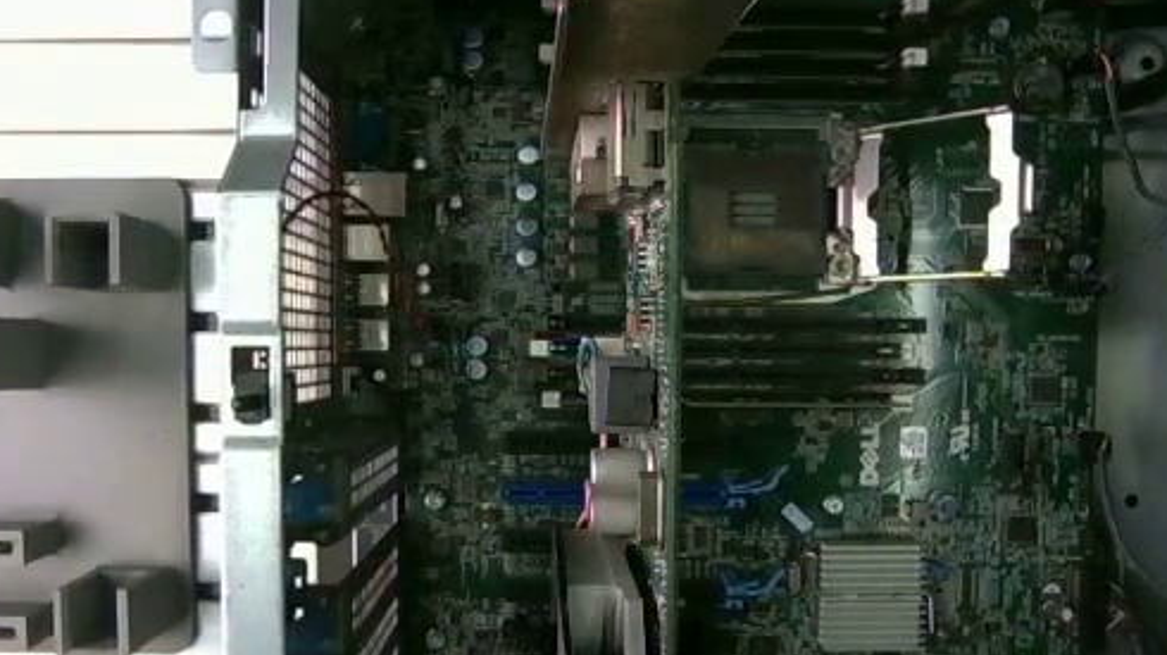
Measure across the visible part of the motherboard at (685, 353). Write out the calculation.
True span: about 29.0 cm
Endpoints: (393, 349), (1093, 360)
Span in the image = sqrt((1093 - 393)^2 + (360 - 349)^2) = 700 px
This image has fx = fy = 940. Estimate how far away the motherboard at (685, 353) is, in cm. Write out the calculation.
Distance = focal length * true span / span in the image = 940 * 29.0 / 700 = 38.9 cm
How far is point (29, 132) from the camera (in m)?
0.411
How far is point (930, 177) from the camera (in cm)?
38.3
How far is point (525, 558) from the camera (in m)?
0.393
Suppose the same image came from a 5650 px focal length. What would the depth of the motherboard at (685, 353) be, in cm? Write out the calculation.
Distance = focal length * true span / span in the image = 5650 * 29.0 / 700 = 234.1 cm
